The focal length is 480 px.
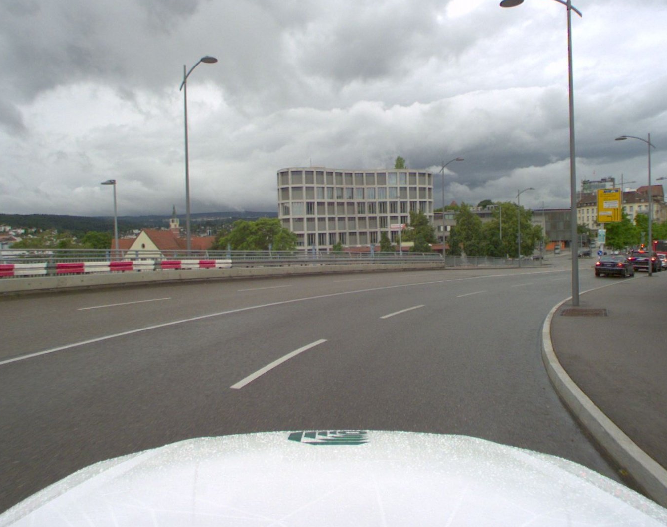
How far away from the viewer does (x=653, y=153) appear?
29295 mm

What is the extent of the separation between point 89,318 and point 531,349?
8.41 m

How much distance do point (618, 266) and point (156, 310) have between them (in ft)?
92.7

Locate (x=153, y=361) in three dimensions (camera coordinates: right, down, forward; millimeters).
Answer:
(-2356, 1253, 6241)

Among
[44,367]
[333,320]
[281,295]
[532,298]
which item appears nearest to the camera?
[44,367]

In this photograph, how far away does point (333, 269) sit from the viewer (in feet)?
88.5

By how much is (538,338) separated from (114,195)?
18.8 metres

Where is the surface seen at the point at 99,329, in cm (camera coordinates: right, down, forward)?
(-419, 114, 849)

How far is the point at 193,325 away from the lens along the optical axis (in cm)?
909

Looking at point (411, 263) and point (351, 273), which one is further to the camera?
point (411, 263)

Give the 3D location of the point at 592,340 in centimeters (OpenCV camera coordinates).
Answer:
(402, 118, 769)

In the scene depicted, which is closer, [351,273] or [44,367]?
[44,367]

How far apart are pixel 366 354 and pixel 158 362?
287cm

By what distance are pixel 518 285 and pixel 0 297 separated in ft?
61.9

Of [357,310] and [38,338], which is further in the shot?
[357,310]

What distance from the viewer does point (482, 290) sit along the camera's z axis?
18362mm

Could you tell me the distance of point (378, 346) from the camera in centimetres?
769

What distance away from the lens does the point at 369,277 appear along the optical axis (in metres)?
24.3

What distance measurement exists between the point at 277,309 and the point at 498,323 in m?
5.04

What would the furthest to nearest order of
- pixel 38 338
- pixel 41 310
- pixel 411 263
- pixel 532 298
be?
pixel 411 263 → pixel 532 298 → pixel 41 310 → pixel 38 338

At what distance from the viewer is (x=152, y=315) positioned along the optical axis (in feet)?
33.7

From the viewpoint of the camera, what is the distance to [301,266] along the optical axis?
28.5 m

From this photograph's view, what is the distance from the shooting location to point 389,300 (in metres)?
14.3
